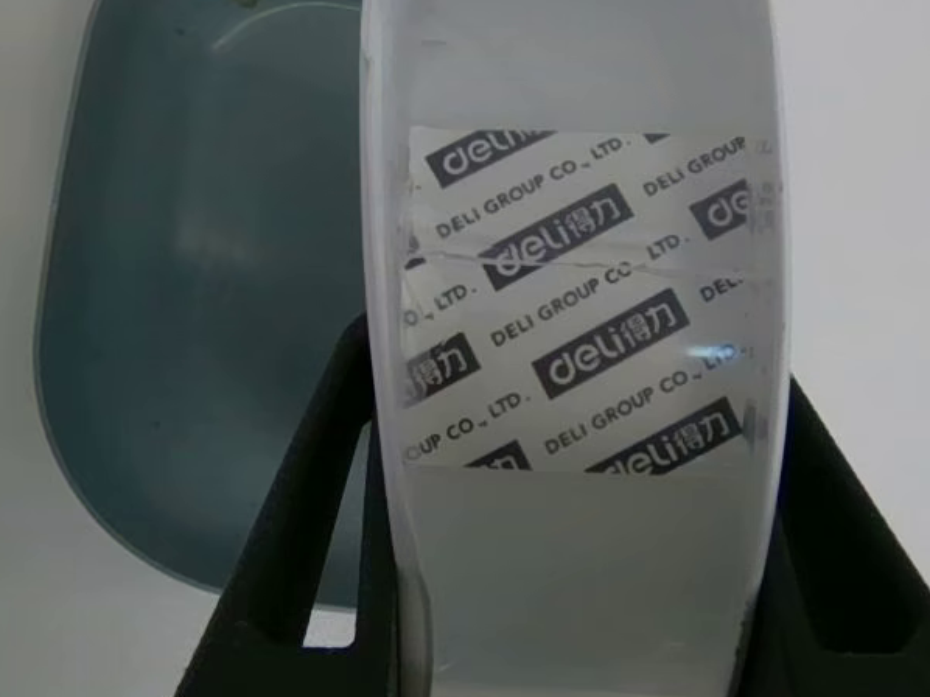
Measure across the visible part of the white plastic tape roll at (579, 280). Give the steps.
True size ≈ 3.2 cm
Edge pixels: (374, 348), (787, 339)
Apparent size = √((787 - 374)² + (348 - 339)²) = 413 px
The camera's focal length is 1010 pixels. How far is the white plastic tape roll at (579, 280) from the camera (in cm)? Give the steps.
Distance from the camera = focal length · true size / apparent size = 1010 · 3.2 / 413 = 7.8 cm
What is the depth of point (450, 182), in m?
0.082
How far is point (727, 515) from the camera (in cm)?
8.0
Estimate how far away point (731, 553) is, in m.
0.081
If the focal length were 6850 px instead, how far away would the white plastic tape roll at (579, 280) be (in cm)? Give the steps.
Distance from the camera = focal length · true size / apparent size = 6850 · 3.2 / 413 = 53.1 cm
